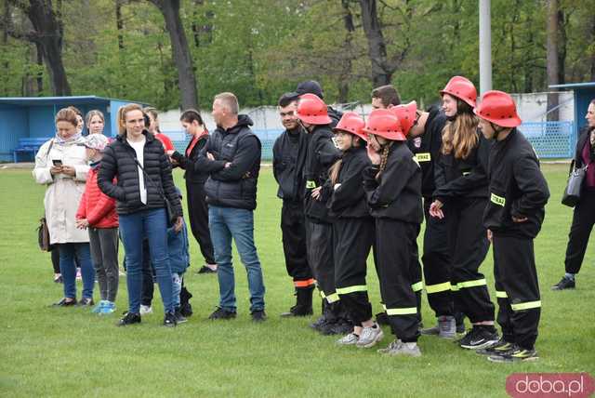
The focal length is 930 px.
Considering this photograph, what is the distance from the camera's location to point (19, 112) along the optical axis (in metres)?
45.6

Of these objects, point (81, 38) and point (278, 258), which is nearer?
point (278, 258)

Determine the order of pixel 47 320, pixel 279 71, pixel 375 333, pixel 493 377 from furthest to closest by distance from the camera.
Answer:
pixel 279 71 > pixel 47 320 > pixel 375 333 > pixel 493 377

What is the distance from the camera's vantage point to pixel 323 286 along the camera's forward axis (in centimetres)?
849

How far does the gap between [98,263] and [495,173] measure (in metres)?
4.65

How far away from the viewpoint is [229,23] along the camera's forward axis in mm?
54875

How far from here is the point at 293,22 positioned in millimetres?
55688

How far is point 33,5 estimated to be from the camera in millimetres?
44562

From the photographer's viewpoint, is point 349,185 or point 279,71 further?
point 279,71

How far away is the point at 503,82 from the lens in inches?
1921

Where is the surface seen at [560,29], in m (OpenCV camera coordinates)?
(12.29, -7.94, 43.56)

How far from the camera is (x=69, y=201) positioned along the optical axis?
33.3 ft

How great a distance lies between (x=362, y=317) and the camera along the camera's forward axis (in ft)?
25.8

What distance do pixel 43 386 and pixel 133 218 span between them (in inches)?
95.7

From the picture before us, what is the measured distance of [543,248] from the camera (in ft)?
44.8

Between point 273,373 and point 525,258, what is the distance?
2078mm

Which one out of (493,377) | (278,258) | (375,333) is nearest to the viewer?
(493,377)

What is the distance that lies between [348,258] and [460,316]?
1.30 m

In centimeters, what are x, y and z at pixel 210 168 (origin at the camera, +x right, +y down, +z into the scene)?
(-84, -29, 899)

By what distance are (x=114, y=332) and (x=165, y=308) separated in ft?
1.87

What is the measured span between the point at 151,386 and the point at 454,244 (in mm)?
2778

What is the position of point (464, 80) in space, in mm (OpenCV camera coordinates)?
(1367, -971, 7625)

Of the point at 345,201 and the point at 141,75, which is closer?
the point at 345,201
